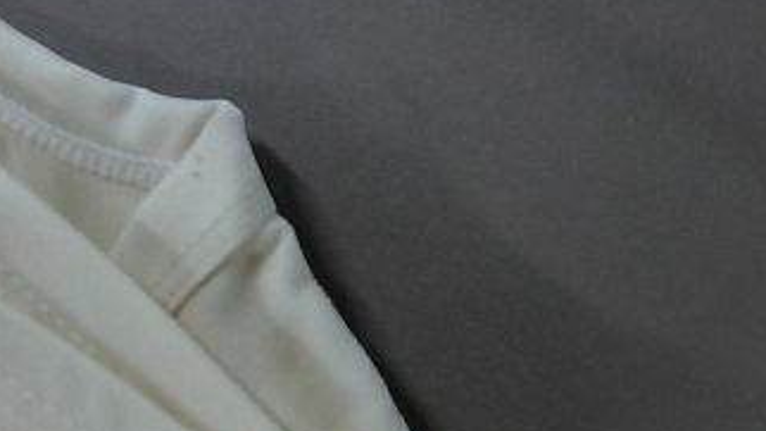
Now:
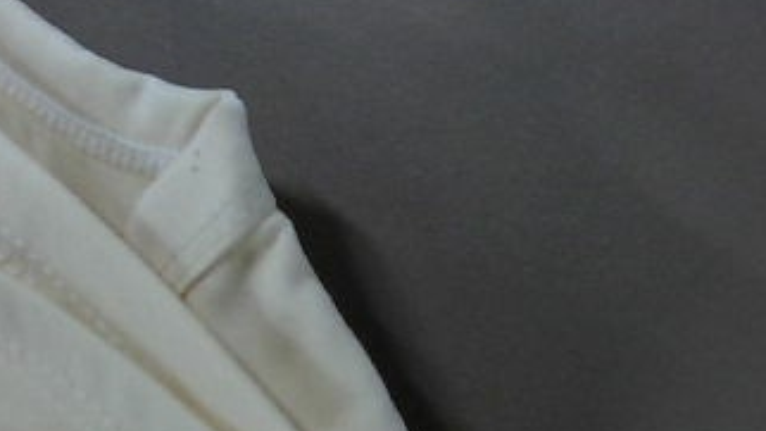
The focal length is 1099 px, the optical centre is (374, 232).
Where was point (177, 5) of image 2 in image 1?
[141, 20]
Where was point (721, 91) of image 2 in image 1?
[728, 114]
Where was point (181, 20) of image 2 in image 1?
[146, 36]
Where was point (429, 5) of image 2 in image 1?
[413, 21]
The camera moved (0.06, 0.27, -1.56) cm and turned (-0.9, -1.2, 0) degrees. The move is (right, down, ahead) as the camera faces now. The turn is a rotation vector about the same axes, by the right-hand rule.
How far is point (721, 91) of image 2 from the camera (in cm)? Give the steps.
Same point in image 1: (728, 114)
Lens distortion: small
Without the rotation = (728, 114) rotated by (0.9, 1.2, 0) degrees = (754, 96)
Disparity in x = 754 - 721 = 33 px
Pixels from centre = 754 - 374 = 380 px
Depth = (focal length * move right - pixels from centre * move ahead) / disparity = (1099 * 0.06 - 380 * (-1.56)) / 33 = (65.94 - (-592.8)) / 33 = 658.74 / 33 = 20.0 cm
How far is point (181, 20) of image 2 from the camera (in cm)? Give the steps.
Same point in image 1: (146, 36)
Lens distortion: small
Without the rotation = (146, 36) rotated by (0.9, 1.2, 0) degrees = (169, 19)
Disparity in x = 169 - 181 = -12 px
Pixels from centre = 169 - 374 = -205 px
Depth = (focal length * move right - pixels from centre * move ahead) / disparity = (1099 * 0.06 - (-205) * (-1.56)) / (-12) = (65.94 - 319.8) / (-12) = -253.86 / (-12) = 21.2 cm
